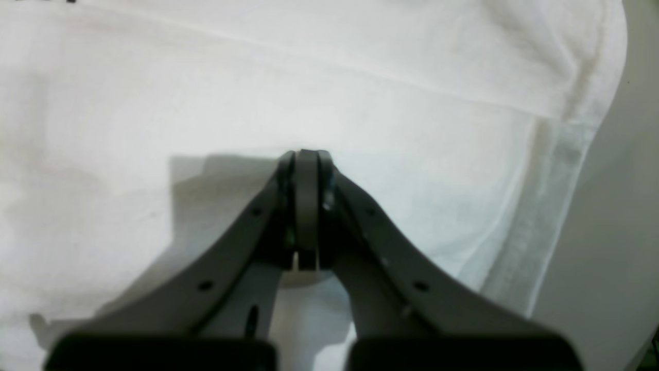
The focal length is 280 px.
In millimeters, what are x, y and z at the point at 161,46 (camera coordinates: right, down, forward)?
(-66, -55, 109)

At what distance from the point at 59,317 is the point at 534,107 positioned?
24.3cm

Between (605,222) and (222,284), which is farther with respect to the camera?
(605,222)

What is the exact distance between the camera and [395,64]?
13.3 cm

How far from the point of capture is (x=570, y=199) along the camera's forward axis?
0.513 feet

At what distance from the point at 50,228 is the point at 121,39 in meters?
0.079

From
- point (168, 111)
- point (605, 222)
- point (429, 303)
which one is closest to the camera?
point (429, 303)

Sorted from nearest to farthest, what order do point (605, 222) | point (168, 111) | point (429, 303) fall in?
point (429, 303)
point (168, 111)
point (605, 222)

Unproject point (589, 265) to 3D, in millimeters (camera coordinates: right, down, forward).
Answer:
(156, 48, 168)

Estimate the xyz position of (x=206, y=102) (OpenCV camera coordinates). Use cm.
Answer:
(-5.1, -3.4, 11.7)

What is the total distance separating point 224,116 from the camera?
11.9cm

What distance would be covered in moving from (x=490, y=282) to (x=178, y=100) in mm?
180

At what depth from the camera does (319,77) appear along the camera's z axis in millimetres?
126

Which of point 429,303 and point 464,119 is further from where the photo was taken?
point 464,119

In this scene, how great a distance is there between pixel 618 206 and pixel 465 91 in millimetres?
119

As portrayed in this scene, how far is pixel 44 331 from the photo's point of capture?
0.374 ft

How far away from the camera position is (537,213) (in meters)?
0.156

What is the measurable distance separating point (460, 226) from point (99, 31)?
17.9cm

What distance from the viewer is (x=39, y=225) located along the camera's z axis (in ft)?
0.357

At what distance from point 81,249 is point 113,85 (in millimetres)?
67

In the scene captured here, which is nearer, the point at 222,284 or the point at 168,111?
the point at 222,284

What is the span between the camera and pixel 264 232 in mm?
81

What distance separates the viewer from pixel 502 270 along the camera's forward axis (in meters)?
0.159
